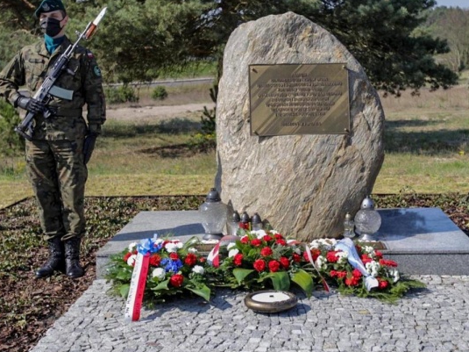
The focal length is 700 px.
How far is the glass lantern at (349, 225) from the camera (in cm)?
602.7
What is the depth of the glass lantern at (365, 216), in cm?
585.5
